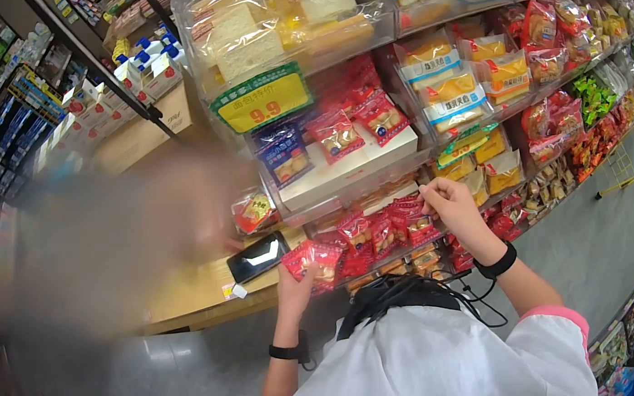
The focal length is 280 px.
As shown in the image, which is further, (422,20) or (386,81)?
(386,81)

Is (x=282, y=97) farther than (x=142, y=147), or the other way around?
(x=142, y=147)

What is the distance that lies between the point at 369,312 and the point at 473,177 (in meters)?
0.409

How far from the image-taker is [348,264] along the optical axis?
66.3cm

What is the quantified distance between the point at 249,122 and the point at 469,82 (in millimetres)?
395

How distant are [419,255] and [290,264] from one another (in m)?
0.383

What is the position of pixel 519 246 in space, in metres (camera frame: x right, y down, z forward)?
(1.206, 0.323, 1.343)

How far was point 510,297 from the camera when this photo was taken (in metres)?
0.324

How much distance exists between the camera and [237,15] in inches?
13.85

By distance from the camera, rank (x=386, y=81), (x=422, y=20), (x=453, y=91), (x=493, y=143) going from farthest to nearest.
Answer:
(x=493, y=143) > (x=386, y=81) > (x=453, y=91) > (x=422, y=20)

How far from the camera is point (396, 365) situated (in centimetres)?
26.2

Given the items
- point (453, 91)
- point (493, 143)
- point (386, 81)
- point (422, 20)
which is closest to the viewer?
point (422, 20)

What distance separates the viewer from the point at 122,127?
61.7cm

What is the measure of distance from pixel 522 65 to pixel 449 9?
0.207 m

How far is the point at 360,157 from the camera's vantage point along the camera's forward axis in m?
0.509

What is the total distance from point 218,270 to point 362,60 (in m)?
0.599

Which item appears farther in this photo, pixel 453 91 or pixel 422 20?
pixel 453 91

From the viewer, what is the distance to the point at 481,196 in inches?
24.65

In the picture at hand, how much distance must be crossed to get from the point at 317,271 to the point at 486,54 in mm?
563

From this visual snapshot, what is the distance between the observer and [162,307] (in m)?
0.678

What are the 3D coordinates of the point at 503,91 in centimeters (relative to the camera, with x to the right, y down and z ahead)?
(37.3, -20.0, 43.6)

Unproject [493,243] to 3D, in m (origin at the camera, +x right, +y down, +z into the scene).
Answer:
(0.238, 0.067, 0.322)

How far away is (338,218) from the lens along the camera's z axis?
64.1 centimetres
